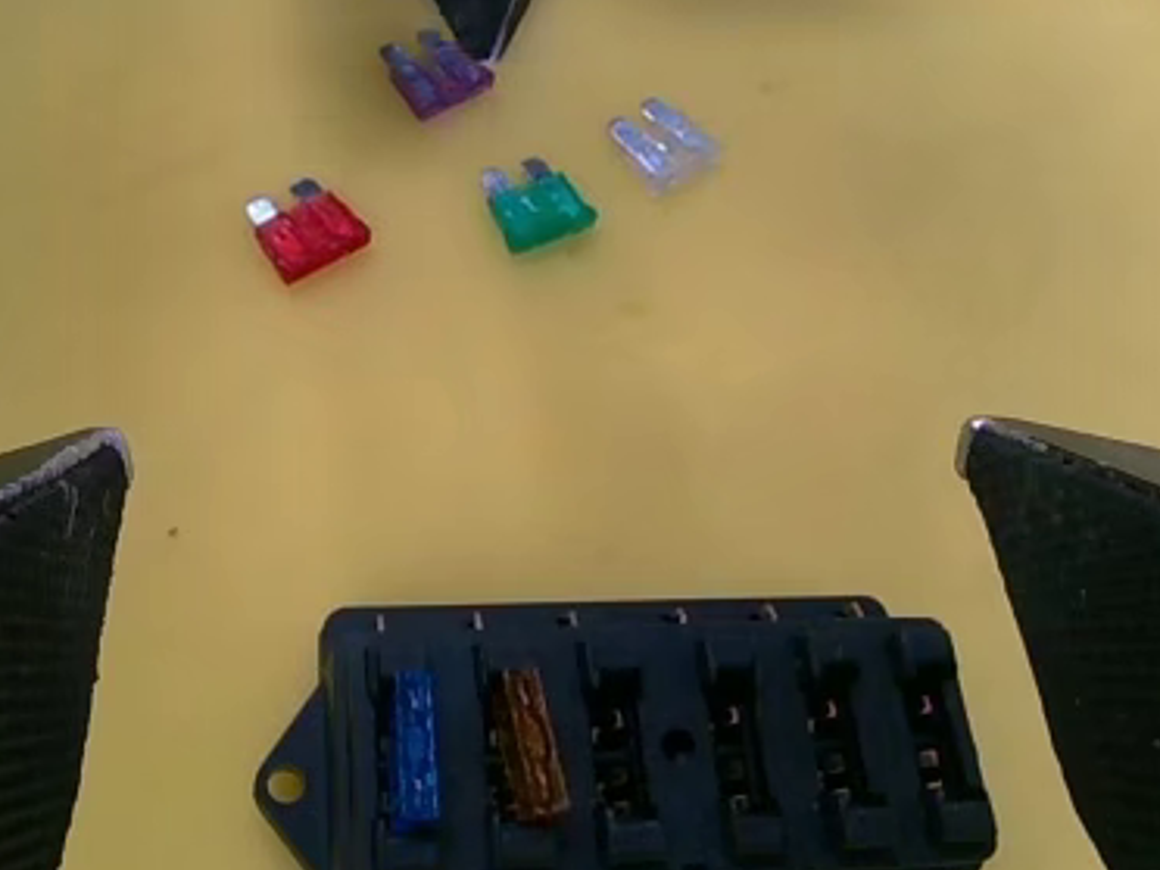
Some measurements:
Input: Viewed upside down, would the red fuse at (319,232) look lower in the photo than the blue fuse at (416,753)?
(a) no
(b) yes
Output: b
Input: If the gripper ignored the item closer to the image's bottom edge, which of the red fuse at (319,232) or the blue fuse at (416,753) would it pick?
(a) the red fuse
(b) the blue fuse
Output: a
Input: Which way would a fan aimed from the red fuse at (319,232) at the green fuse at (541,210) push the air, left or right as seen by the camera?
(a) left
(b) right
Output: b
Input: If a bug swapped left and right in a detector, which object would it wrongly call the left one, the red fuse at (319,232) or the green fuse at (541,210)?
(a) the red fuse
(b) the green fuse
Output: b
